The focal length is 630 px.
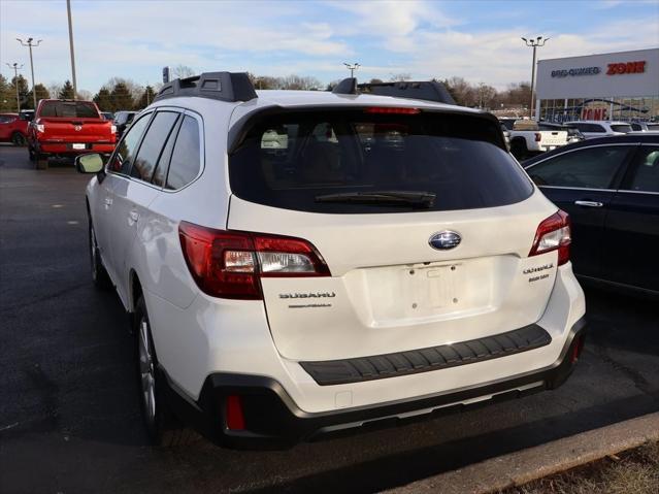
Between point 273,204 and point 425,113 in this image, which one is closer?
point 273,204

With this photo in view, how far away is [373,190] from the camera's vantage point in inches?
104

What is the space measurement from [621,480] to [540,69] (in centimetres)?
6033

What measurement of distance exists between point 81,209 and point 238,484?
931 cm

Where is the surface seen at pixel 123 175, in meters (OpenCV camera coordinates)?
(-1.38, -0.48, 4.22)

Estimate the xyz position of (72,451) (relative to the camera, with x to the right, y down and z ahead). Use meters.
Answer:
(-1.26, 1.01, 3.11)

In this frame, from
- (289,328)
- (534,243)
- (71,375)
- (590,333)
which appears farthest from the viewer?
(590,333)

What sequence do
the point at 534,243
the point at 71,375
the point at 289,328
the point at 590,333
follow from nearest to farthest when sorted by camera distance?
the point at 289,328 < the point at 534,243 < the point at 71,375 < the point at 590,333

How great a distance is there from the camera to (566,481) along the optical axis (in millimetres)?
2809

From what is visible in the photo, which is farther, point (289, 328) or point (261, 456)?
point (261, 456)

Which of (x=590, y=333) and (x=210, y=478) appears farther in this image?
(x=590, y=333)

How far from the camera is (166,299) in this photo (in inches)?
106

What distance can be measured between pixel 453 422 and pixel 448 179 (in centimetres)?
141

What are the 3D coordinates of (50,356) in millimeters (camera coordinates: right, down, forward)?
(-1903, 744, 4301)

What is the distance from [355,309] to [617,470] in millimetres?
1465

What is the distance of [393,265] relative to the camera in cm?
251

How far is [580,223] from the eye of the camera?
533 cm

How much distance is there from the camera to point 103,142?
57.1 feet

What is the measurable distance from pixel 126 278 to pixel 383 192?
5.79ft

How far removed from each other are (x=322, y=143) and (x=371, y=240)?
0.64m

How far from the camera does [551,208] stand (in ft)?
9.91

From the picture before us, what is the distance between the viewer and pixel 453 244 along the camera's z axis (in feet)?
8.49

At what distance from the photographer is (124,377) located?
397cm
